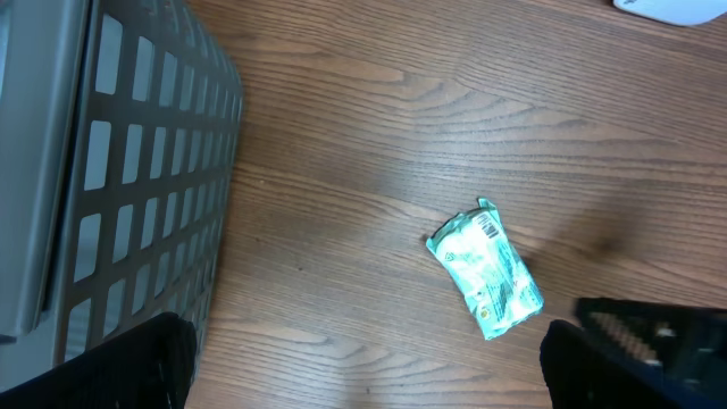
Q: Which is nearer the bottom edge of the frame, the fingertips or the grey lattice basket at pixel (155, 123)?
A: The fingertips.
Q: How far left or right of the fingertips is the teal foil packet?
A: Right: 10.0 centimetres.
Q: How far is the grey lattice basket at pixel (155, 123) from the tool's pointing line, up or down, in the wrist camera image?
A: Up: 3.1 centimetres.
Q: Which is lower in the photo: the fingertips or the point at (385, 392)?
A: The point at (385, 392).
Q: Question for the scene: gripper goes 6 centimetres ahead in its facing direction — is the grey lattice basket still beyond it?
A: Yes.
